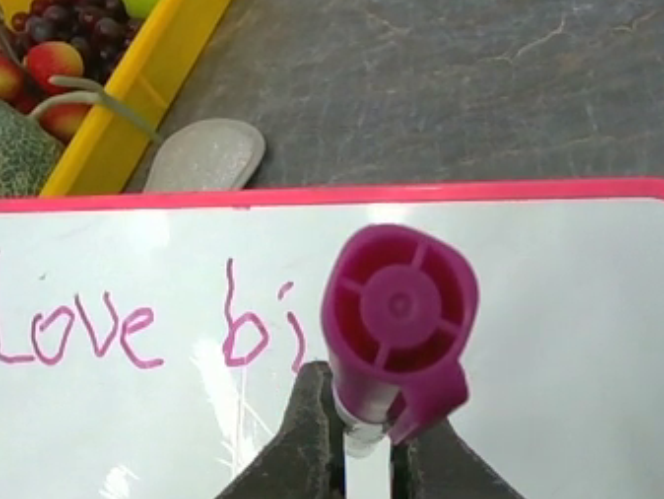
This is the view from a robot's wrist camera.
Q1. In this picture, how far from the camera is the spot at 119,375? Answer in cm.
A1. 29.6 cm

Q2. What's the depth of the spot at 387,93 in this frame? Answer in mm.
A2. 543 mm

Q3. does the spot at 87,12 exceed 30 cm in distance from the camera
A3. Yes

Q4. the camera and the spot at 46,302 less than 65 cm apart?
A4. Yes

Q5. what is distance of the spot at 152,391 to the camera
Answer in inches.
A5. 11.3 in

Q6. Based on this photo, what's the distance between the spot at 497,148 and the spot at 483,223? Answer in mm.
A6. 256 mm

